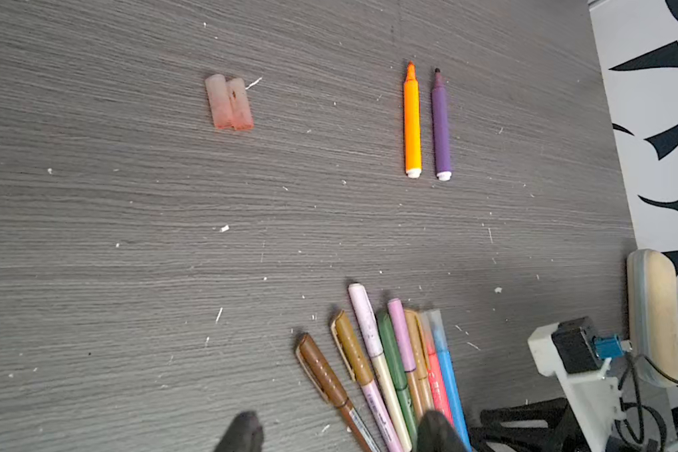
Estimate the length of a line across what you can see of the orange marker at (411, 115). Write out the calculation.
Physical span ≈ 12.2 cm
Edge pixels: (410, 62), (413, 178)
Span in pixels = √((413 - 410)² + (178 - 62)²) = 116 px
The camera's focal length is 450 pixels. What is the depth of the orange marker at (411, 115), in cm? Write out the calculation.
Distance = focal length · physical span / span in pixels = 450 · 12.2 / 116 = 47.3 cm
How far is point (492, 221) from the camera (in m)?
0.519
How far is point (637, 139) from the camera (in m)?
0.796
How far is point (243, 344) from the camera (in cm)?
32.1
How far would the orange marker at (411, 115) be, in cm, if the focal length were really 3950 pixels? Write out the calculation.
Distance = focal length · physical span / span in pixels = 3950 · 12.2 / 116 = 415.4 cm
